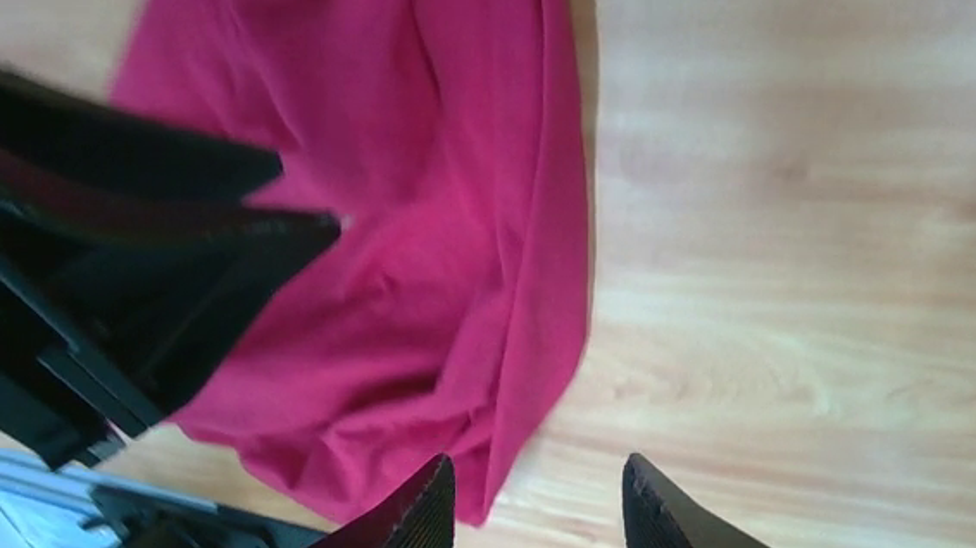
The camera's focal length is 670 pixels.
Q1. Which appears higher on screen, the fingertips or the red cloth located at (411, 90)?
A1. the red cloth located at (411, 90)

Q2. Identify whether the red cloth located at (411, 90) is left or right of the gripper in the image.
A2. left

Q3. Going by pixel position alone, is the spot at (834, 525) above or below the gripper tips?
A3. below

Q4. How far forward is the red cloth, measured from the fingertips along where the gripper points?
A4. 15 cm

